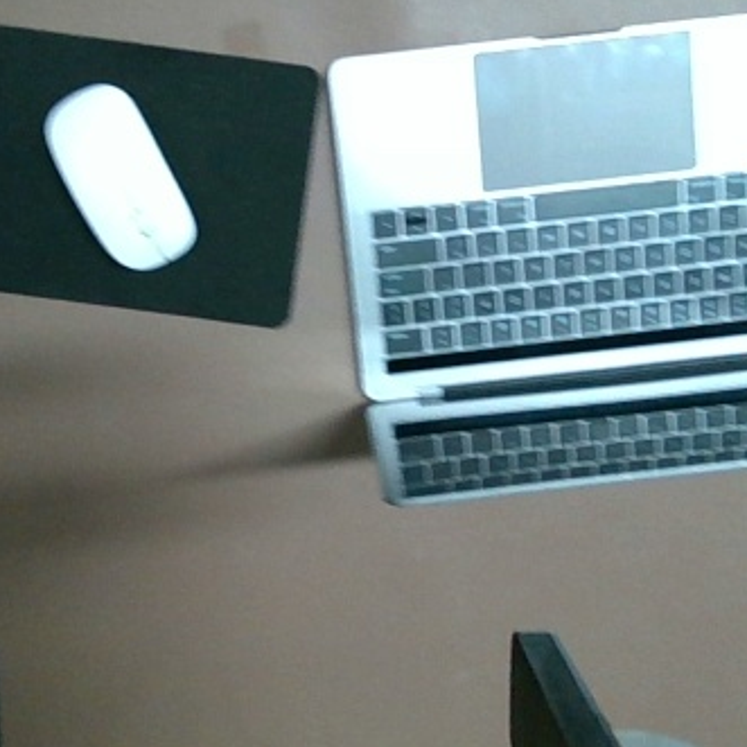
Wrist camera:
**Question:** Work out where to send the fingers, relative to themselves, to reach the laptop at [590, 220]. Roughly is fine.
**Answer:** 179 millimeters right / 94 millimeters up / 383 millimeters forward

